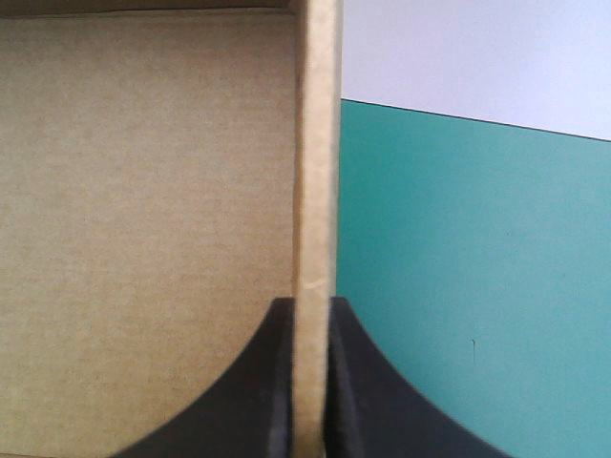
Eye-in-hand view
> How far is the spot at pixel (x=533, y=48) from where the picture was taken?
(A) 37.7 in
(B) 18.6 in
B
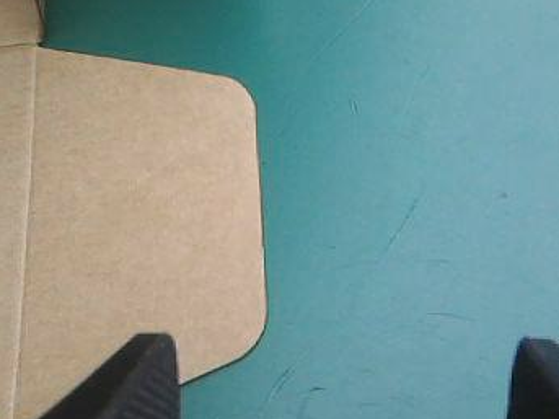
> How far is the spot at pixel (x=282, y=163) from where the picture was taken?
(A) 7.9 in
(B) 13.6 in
B
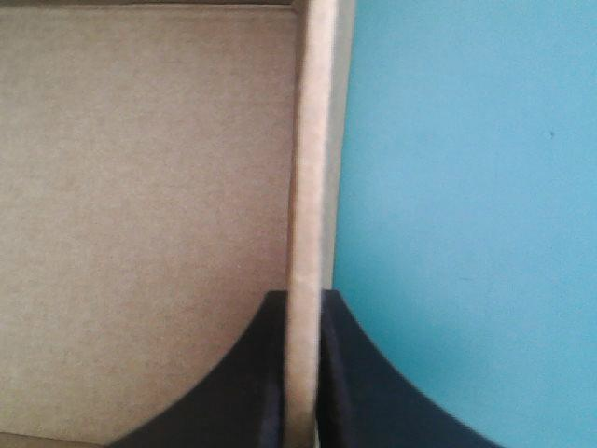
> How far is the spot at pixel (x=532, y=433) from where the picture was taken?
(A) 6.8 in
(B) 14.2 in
A
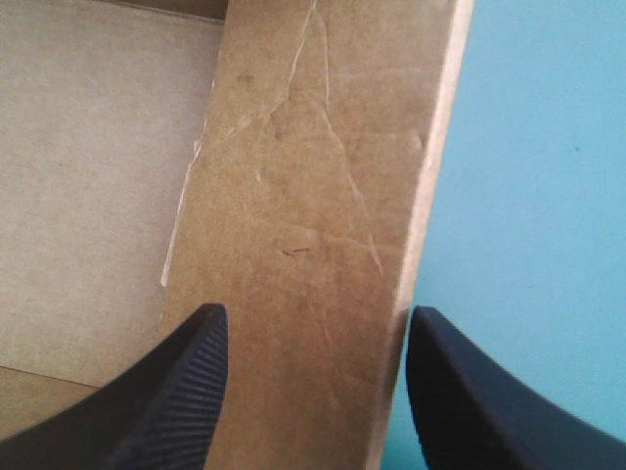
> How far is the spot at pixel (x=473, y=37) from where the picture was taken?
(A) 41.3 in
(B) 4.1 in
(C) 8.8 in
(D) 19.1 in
C
